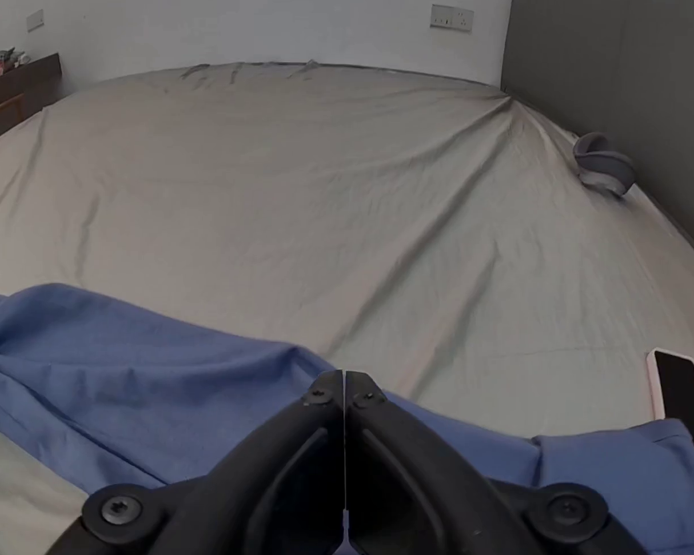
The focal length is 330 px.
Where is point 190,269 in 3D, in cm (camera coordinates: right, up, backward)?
(-14.6, 0.5, -28.2)

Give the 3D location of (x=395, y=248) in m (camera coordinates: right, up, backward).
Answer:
(0.048, 0.028, -0.316)

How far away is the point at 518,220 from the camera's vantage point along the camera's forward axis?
0.362 meters

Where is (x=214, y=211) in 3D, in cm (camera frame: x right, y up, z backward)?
(-15.4, 7.4, -35.0)

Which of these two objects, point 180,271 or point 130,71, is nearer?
point 180,271

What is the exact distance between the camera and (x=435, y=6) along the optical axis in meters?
0.943

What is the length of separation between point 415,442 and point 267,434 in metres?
0.035

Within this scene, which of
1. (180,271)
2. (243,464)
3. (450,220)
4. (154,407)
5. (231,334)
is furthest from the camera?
(450,220)

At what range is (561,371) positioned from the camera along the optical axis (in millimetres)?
217

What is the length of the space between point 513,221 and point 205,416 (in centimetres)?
37.5

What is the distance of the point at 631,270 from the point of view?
30.1 centimetres

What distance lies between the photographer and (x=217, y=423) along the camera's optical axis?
0.606 ft

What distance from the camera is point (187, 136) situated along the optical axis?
1.700 ft

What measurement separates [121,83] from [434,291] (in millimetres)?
1530

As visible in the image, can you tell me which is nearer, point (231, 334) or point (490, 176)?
point (231, 334)

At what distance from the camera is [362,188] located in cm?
39.5

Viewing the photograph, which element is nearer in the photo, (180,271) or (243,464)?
(243,464)

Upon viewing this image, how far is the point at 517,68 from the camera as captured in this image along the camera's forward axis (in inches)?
36.71

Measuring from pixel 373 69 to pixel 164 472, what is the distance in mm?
1351

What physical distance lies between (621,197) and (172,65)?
1.699 metres

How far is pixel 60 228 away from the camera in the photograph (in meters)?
0.312

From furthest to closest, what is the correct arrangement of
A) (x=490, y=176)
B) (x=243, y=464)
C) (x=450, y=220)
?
(x=490, y=176), (x=450, y=220), (x=243, y=464)

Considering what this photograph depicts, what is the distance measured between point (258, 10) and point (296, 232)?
49.61 inches
